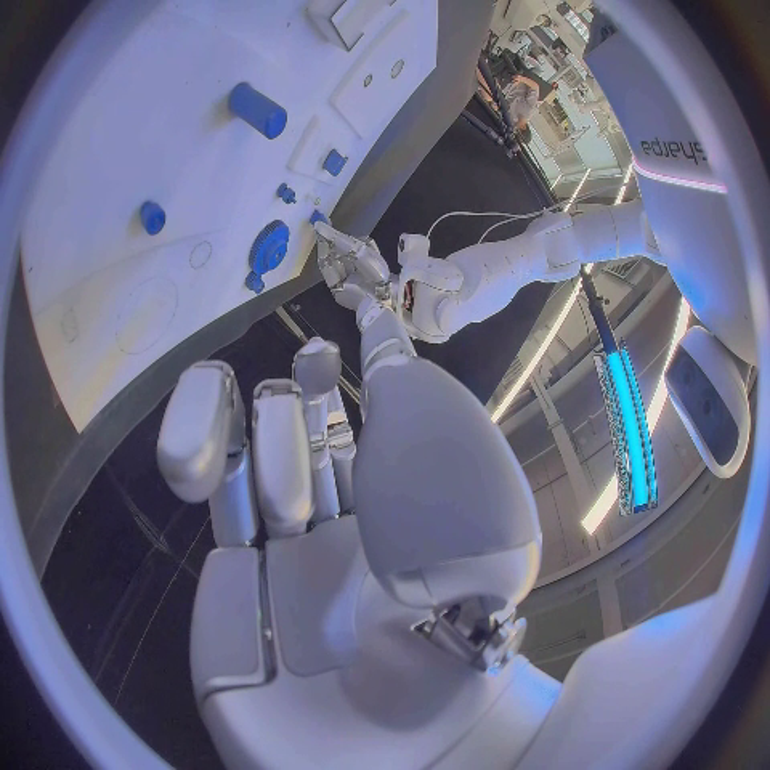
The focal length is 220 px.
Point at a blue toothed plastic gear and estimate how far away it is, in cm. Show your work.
Location: (268, 249)
Opposite edges: (245, 284), (284, 225)
Span in the image = √((284 - 245)² + (284 - 225)²) = 71 px
Real span ≈ 7.6 cm
Depth = focal length · real span / span in the image = 220 · 7.6 / 71 = 23.5 cm
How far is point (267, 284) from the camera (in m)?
0.30
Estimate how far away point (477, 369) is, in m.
1.25
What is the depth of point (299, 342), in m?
0.88
